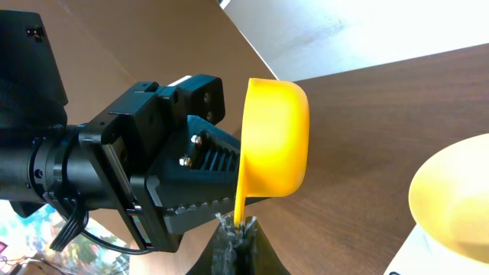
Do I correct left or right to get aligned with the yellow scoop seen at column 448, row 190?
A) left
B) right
B)
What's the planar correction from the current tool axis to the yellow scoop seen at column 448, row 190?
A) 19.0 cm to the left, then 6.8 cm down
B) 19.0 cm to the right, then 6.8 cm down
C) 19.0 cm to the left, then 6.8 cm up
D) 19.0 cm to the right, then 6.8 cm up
B)
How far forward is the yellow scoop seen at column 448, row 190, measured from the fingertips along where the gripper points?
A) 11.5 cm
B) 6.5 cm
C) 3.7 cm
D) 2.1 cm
A)
